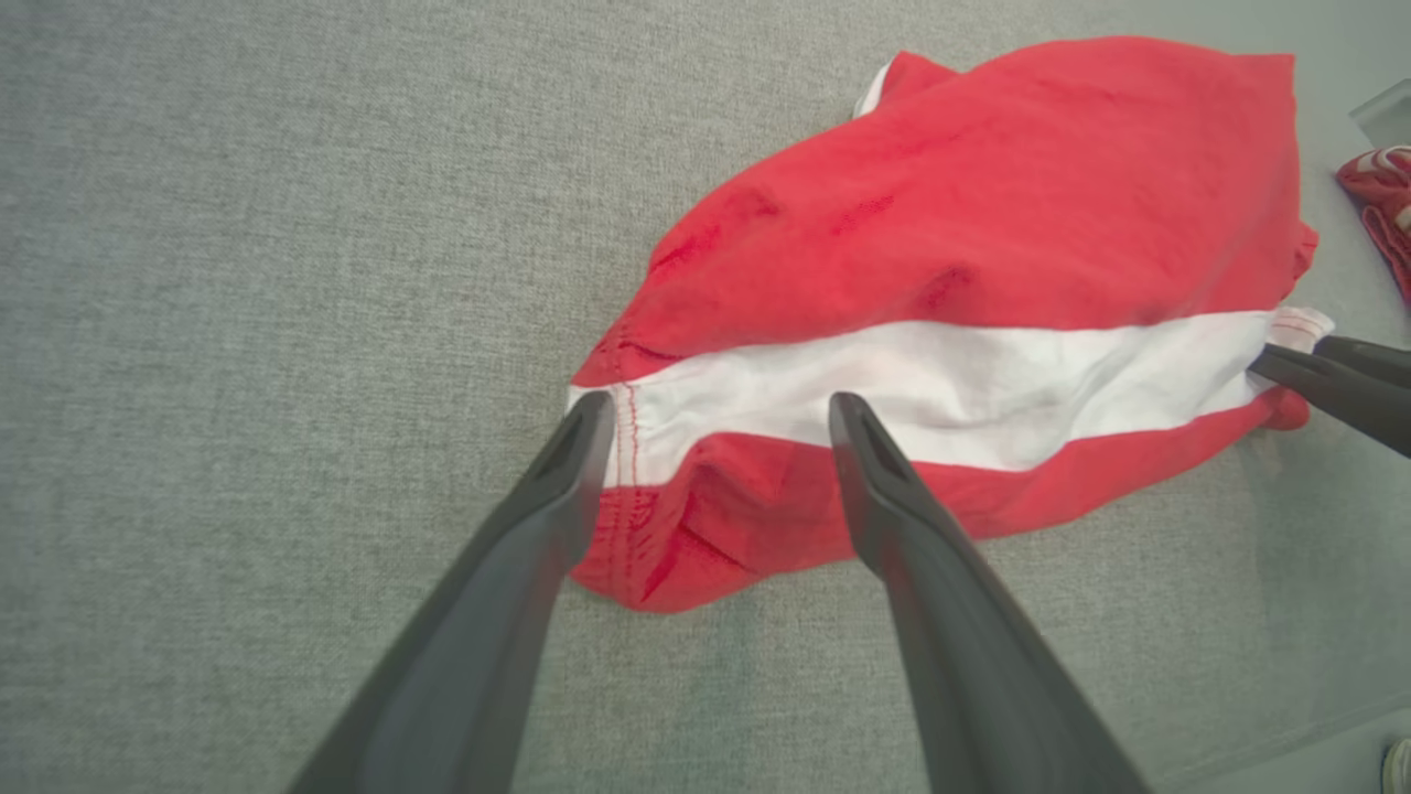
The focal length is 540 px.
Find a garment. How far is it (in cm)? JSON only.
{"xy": [1011, 257], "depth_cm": 12.2}
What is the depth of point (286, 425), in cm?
11.8
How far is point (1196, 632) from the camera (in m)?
0.184
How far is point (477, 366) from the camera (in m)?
0.132
